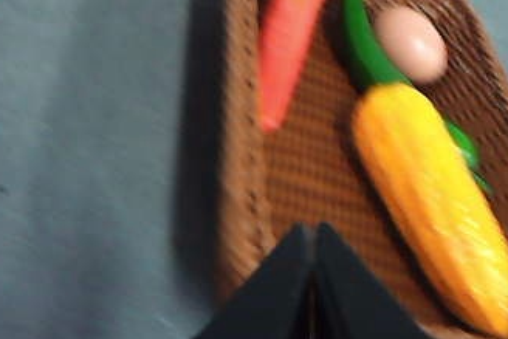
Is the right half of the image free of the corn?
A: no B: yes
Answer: A
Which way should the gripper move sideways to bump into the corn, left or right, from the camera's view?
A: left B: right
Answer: B
